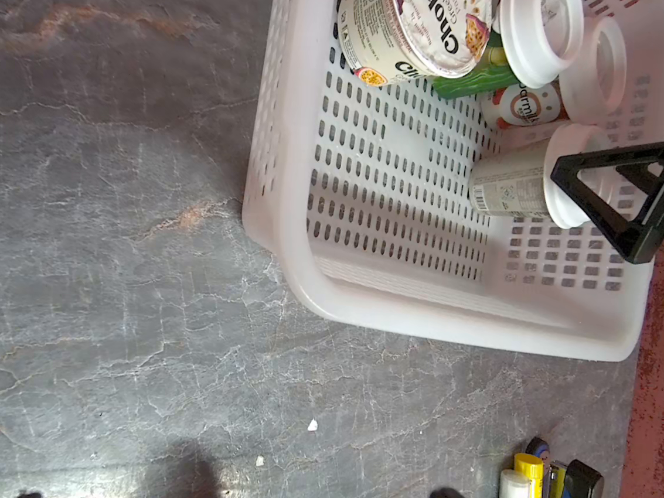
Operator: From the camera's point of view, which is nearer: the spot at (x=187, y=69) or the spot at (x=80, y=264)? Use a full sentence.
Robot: Between the spot at (x=187, y=69) and the spot at (x=80, y=264), the one that comes first in depth is the spot at (x=80, y=264).
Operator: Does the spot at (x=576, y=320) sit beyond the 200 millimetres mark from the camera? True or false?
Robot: true
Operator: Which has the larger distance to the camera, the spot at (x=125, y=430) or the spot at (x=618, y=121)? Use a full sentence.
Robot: From the camera's viewpoint, the farther of the spot at (x=125, y=430) and the spot at (x=618, y=121) is the spot at (x=618, y=121).
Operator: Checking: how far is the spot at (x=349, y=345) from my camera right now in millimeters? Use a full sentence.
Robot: From the lens, the spot at (x=349, y=345) is about 313 millimetres away.
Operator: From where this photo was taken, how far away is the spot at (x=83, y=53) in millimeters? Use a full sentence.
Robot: From where the picture was taken, the spot at (x=83, y=53) is about 188 millimetres away.
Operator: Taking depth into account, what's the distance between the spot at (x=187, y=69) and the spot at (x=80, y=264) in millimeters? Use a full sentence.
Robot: The 3D distance between the spot at (x=187, y=69) and the spot at (x=80, y=264) comes to 123 millimetres.
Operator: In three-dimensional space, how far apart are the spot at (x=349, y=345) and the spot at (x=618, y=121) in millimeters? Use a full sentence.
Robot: The distance from the spot at (x=349, y=345) to the spot at (x=618, y=121) is 284 millimetres.
